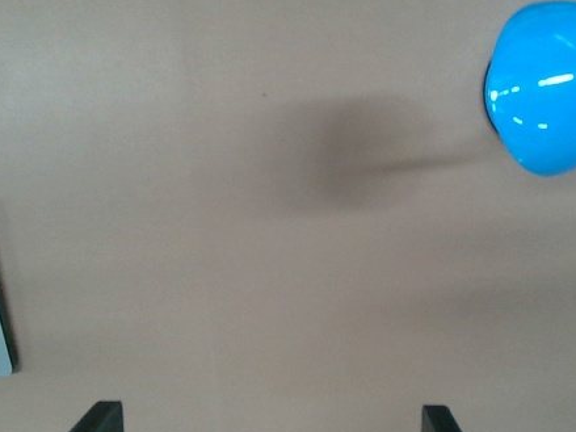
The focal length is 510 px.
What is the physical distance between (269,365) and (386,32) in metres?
0.400

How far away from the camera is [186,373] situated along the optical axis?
0.606 m

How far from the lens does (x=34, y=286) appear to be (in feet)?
1.933

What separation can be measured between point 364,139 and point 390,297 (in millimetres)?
185

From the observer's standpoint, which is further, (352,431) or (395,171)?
(352,431)

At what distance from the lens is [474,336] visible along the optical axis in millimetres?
596

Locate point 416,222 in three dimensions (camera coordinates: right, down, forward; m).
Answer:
(0.147, 0.008, 0.574)

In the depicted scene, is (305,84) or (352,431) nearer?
(305,84)

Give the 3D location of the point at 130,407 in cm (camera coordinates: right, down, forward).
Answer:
(-19.0, 23.2, 61.3)

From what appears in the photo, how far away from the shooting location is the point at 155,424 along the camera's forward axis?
2.026ft

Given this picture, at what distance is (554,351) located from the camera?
59.9cm

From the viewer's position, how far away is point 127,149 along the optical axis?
22.15 inches

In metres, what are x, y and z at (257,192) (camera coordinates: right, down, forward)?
(-0.033, -0.026, 0.570)

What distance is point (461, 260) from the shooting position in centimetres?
58.1

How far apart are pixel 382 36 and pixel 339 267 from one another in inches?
10.14

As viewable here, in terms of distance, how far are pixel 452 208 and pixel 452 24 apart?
19.9 cm

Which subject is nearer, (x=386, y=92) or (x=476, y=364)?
(x=386, y=92)

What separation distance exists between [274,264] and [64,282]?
24.1cm

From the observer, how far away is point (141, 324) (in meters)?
0.596

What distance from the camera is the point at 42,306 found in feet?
1.945

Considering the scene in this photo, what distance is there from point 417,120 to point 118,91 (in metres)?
0.324
